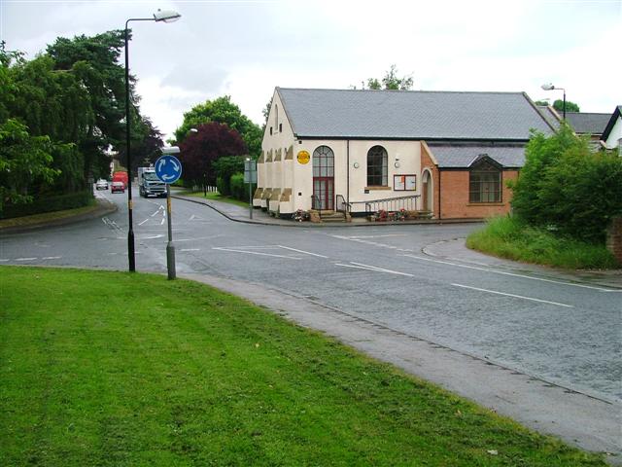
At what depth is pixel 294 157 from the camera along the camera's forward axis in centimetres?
4428

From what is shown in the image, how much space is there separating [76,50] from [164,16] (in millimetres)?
40611

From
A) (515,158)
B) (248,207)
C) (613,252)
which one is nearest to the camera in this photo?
(613,252)

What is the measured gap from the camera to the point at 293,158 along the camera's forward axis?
44375 millimetres

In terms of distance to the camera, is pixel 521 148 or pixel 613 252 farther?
pixel 521 148

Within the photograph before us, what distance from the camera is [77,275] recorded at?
1698 centimetres

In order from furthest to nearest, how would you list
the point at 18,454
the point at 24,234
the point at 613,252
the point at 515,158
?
1. the point at 515,158
2. the point at 24,234
3. the point at 613,252
4. the point at 18,454

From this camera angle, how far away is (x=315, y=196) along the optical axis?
44875 millimetres

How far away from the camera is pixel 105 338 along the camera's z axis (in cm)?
911

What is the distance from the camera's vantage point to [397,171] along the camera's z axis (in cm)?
4575

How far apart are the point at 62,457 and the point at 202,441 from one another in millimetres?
1055

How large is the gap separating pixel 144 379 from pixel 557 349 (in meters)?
5.80

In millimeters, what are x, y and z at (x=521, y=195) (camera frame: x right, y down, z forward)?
(7736, -1411, 24797)

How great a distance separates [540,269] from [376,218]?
2264 centimetres

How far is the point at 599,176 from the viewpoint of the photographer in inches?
811

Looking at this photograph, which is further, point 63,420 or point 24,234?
point 24,234

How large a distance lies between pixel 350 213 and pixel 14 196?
3326 cm

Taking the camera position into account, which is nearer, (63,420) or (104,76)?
(63,420)

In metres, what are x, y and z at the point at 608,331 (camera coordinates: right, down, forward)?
(4.73, 1.55, 10.71)

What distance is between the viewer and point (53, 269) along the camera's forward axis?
63.1ft

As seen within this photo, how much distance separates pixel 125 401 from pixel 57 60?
53536mm

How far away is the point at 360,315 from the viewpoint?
40.6 feet

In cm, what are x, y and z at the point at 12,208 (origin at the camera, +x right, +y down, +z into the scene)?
(-1891, -157, 4269)
